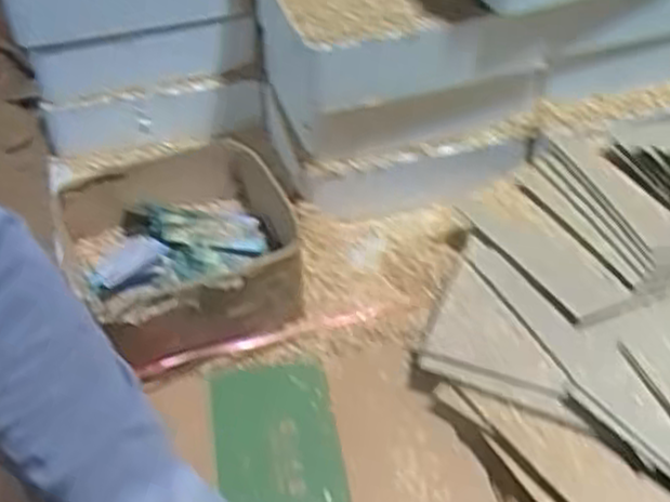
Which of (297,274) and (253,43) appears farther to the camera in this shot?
(253,43)

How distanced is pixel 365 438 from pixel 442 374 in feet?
0.263

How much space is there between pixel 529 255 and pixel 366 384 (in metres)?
0.203

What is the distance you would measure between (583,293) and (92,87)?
0.573 meters

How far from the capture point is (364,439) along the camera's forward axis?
0.666 metres

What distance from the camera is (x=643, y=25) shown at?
838 mm

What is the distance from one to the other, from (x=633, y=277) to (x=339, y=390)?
276 millimetres

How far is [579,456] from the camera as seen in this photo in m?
0.625

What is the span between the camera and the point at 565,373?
2.153 feet

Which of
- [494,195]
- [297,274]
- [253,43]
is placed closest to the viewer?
[297,274]

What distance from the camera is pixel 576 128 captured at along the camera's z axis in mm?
887

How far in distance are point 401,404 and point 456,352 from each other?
0.062m

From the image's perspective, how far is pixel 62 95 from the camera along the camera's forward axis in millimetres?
933

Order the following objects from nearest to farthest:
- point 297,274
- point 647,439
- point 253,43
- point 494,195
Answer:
point 647,439, point 297,274, point 494,195, point 253,43

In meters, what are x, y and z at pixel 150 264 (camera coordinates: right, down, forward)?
(-0.156, 0.011, 0.718)

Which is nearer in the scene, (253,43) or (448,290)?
(448,290)

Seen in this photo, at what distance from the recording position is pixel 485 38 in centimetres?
78.9

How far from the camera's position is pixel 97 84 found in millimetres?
944

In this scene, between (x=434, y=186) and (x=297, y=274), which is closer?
(x=297, y=274)

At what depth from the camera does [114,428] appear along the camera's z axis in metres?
0.422

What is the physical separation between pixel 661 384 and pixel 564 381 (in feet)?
0.239

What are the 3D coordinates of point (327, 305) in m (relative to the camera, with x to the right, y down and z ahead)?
(-0.007, 0.050, 0.775)

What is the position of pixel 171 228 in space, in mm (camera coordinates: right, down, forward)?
(-140, -19, 729)
